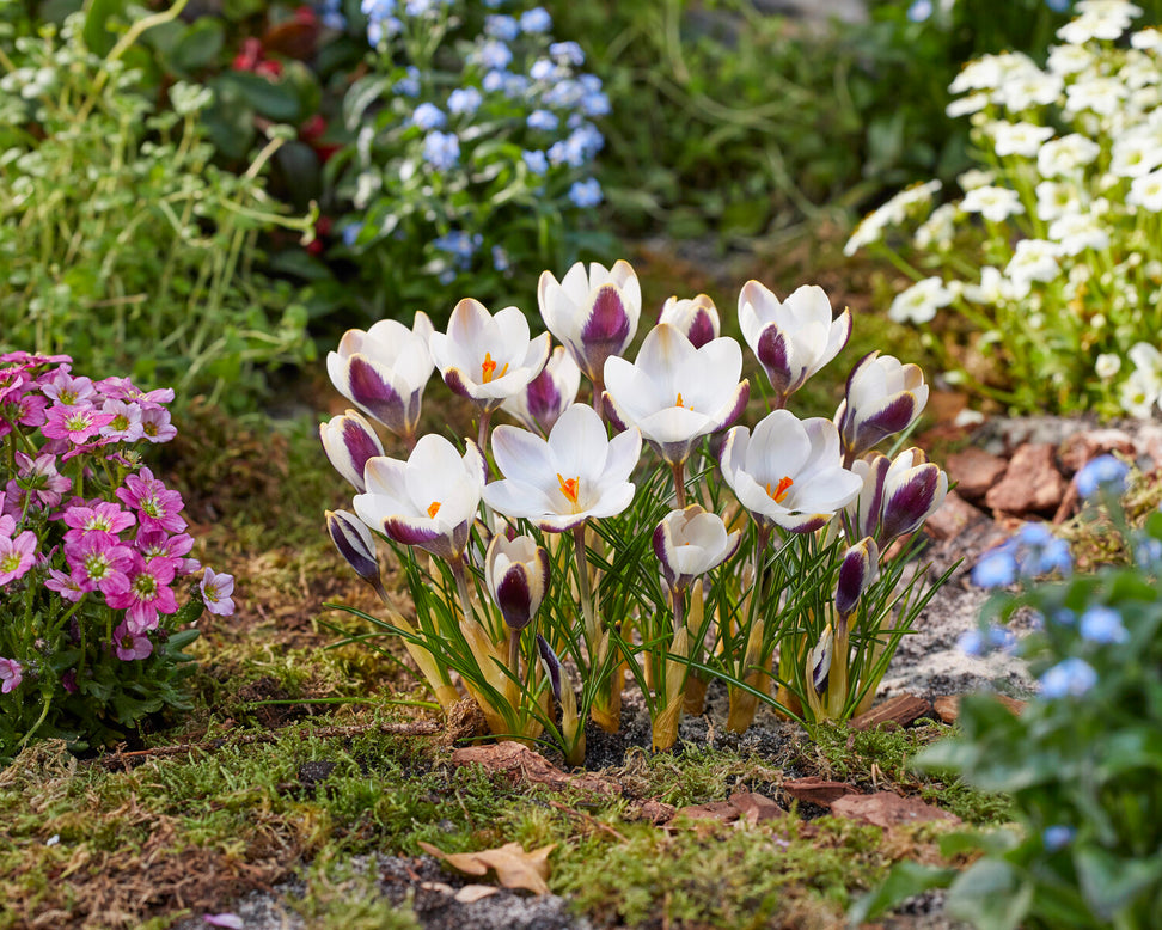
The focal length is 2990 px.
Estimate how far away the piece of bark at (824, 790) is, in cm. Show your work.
Edge pixels: (787, 779), (851, 794)
Physical size: about 2.2 cm
Size in pixels = sqrt((851 - 787)^2 + (794 - 779)^2) = 66 px
Distance = focal length * physical size / size in pixels = 2990 * 2.2 / 66 = 99.7 cm
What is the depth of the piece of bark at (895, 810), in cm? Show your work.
Edge pixels: (833, 815), (954, 815)
Physical size: about 4.0 cm
Size in pixels = 954 - 833 = 121 px
Distance = focal length * physical size / size in pixels = 2990 * 4.0 / 121 = 98.8 cm
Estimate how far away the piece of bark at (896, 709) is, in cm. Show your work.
Edge pixels: (859, 730), (923, 697)
Physical size: about 2.6 cm
Size in pixels = sqrt((923 - 859)^2 + (730 - 697)^2) = 72 px
Distance = focal length * physical size / size in pixels = 2990 * 2.6 / 72 = 108.0 cm
